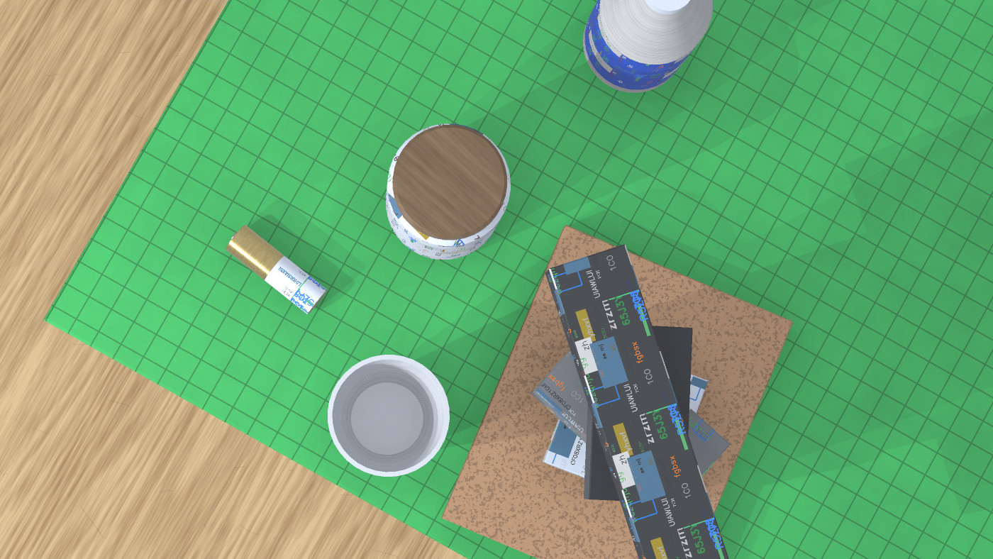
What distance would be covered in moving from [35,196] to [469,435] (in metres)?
0.76

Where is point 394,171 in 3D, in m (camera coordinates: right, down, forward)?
(-0.064, -0.067, 1.698)

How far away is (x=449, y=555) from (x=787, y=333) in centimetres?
70.3

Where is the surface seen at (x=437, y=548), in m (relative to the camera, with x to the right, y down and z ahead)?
(-0.052, 0.241, 2.444)

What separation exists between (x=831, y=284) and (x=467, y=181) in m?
0.29

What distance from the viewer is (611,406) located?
165.6 cm

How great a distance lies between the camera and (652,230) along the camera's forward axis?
1838 mm

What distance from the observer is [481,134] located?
172.0 centimetres

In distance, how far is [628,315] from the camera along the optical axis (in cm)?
166.0

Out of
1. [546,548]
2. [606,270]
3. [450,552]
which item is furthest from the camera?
[450,552]

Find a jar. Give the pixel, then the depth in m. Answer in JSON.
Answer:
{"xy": [447, 191], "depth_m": 1.697}

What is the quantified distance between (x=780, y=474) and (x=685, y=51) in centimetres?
31.2

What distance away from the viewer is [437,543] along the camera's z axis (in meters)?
2.44

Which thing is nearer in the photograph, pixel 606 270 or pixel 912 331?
pixel 606 270

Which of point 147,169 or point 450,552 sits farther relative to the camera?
point 450,552

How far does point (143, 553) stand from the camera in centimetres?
243.1

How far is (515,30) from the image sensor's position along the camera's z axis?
1844 mm

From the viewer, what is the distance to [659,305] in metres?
1.81
